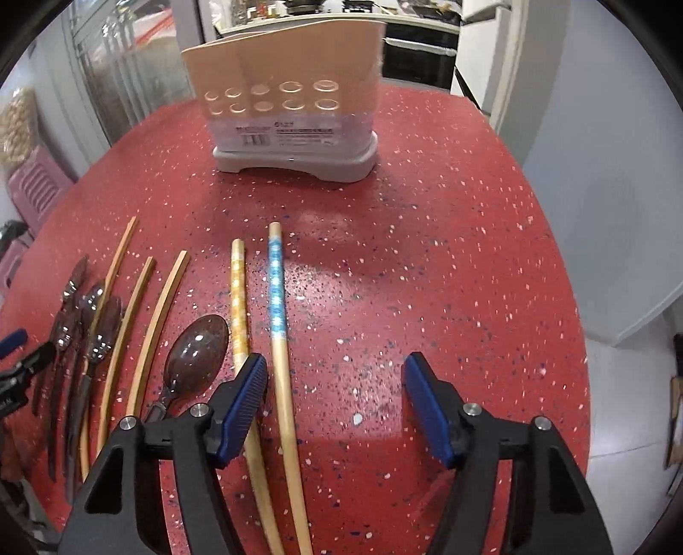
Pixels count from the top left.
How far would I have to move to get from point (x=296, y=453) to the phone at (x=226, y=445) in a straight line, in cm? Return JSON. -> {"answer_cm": null}
